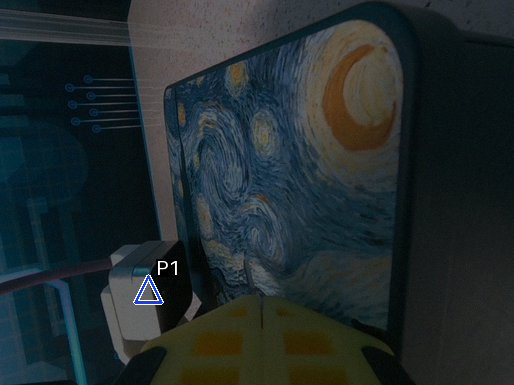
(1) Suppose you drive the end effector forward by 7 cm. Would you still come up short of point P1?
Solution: no
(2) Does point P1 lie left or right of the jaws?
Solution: left
